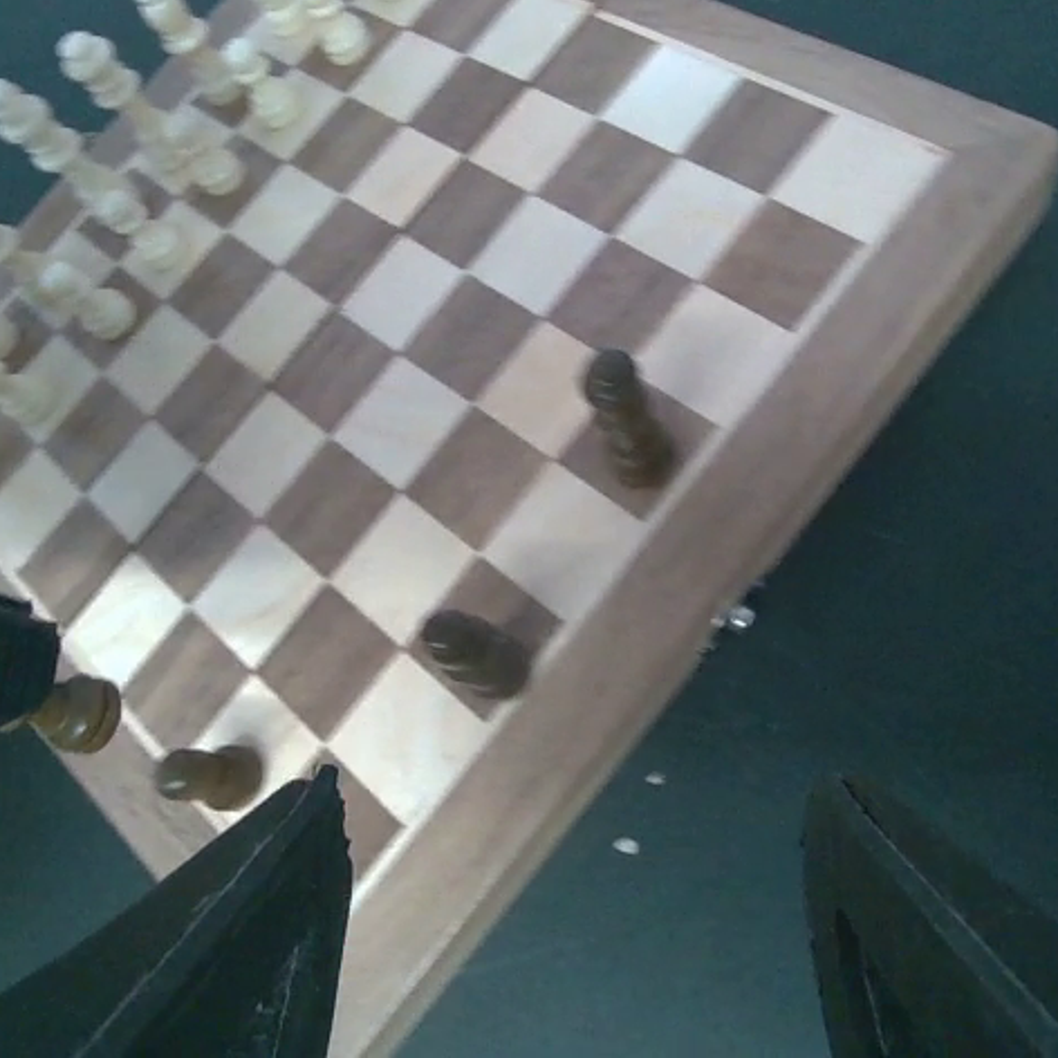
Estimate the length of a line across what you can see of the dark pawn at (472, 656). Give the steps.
Actual size: about 1.5 cm
Edges: (456, 683), (492, 626)
Apparent size = sqrt((492 - 456)^2 + (683 - 626)^2) = 67 px
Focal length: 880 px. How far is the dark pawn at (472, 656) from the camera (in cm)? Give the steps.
Distance = focal length * actual size / apparent size = 880 * 1.5 / 67 = 19.7 cm
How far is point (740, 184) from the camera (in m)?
0.238
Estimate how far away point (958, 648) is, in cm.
20.8
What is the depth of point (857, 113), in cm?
23.5
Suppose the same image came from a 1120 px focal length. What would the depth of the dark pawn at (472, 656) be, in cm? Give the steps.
Distance = focal length * actual size / apparent size = 1120 * 1.5 / 67 = 25.1 cm
